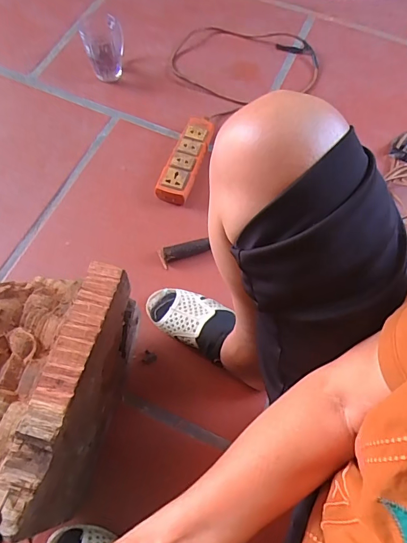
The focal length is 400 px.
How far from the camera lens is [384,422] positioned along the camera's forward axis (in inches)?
9.94

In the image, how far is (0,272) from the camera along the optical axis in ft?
2.372

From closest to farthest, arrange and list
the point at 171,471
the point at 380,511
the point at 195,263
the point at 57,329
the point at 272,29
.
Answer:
the point at 380,511
the point at 57,329
the point at 171,471
the point at 195,263
the point at 272,29

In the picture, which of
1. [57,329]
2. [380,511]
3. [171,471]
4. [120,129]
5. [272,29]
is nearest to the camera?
[380,511]

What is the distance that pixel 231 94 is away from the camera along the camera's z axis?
2.988ft

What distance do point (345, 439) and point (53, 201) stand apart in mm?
689

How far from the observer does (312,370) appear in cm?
36.1

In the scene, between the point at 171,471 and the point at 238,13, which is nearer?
the point at 171,471

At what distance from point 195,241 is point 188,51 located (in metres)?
0.586

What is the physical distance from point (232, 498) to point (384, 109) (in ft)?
2.939

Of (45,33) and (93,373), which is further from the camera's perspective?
(45,33)

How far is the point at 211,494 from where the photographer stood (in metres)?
0.313

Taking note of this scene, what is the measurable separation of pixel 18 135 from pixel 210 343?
1.995 feet

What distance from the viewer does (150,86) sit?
3.113 feet

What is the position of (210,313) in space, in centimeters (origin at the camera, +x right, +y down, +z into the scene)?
(1.1, 6.7, 64.4)

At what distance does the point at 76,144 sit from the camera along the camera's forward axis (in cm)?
84.6

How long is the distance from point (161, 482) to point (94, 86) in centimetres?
84.7

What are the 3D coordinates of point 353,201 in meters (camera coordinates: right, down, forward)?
(0.105, -0.049, 0.279)

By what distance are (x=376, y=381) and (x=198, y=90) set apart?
81.5cm

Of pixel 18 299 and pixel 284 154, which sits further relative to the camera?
pixel 18 299

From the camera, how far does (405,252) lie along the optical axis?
0.332 meters

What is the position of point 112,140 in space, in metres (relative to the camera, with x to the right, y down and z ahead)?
(-0.193, -0.278, 0.849)

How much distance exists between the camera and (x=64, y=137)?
85.3 centimetres
